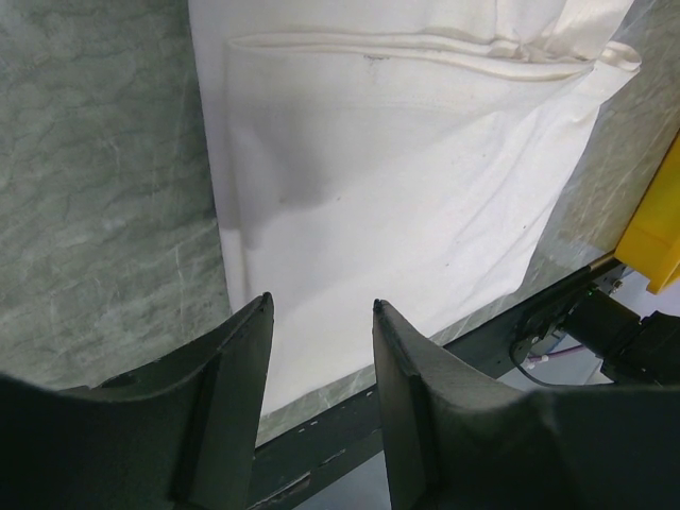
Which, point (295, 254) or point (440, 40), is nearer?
point (440, 40)

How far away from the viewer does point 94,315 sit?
172mm

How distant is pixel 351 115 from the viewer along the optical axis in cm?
18.5

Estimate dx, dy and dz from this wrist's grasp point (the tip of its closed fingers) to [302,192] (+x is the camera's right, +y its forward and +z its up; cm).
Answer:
(-1.1, 4.4, 4.8)

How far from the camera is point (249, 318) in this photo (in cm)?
11.8

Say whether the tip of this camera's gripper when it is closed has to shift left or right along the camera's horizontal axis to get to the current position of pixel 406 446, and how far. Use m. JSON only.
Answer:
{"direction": "right", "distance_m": 0.019}

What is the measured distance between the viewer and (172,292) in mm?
187

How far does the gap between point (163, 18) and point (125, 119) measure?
3.4 centimetres

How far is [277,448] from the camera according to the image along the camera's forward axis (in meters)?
0.311

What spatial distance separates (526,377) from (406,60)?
51.8 cm

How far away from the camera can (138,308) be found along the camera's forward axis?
0.597 feet

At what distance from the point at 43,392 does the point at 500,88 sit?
0.723 feet

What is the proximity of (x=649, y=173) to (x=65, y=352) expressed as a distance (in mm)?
518

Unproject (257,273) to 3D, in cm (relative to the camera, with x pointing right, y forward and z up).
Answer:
(-4.0, 20.7, -0.8)

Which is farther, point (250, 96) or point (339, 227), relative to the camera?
point (339, 227)

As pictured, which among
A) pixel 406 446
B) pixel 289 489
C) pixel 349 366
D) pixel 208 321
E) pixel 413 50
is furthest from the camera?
pixel 289 489

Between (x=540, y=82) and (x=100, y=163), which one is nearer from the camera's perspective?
(x=100, y=163)

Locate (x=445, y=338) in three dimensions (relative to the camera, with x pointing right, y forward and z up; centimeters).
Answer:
(9.6, 37.0, -7.2)

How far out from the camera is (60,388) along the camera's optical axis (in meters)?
0.182

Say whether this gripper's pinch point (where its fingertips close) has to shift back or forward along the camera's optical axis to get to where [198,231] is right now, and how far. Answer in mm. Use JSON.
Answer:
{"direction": "forward", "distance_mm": 28}

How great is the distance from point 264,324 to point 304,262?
8.8cm

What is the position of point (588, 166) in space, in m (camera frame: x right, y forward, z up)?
(0.205, 0.339, 0.075)

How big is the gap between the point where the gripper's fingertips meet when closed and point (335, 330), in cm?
11.4

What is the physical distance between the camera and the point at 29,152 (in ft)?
0.424

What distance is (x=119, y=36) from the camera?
125 millimetres

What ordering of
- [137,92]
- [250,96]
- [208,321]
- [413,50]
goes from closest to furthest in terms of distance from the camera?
[137,92] → [250,96] → [413,50] → [208,321]
